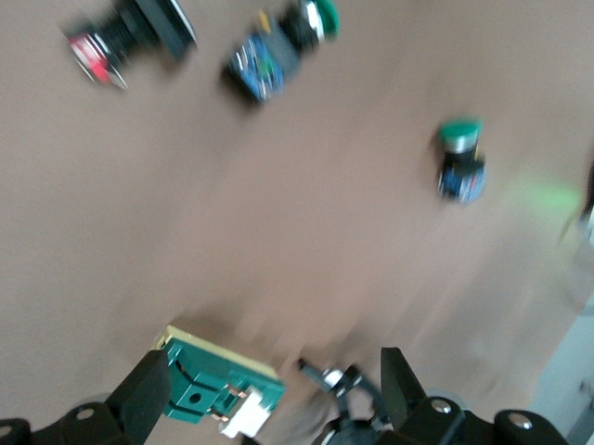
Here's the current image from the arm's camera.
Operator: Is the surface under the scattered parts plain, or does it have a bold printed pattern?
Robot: It looks mostly plain, a brownish-beige surface with soft, blurry streaks.
Operator: For this image, determine the depth of the point near (213, 389). In m, please. Number only.
Robot: 0.268
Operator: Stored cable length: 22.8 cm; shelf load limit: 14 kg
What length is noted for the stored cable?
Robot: 22.8 cm
Operator: Which is farther away in this picture, the surface at (337, 54) or the surface at (528, 318)?
Robot: surface at (528, 318)
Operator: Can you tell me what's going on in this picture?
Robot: Several small electrical-looking parts, some with green or red pieces, lie on a brownish surface, with black gripper parts along the bottom edge.
Operator: Which is nearest the camera out of the surface at (538, 201) and the surface at (249, 225)?
Robot: surface at (249, 225)
Operator: Work out how far the surface at (355, 189) is from the camera's viewpoint. In m, please. Number only.
Robot: 0.327
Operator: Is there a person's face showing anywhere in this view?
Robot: No, there isn't.
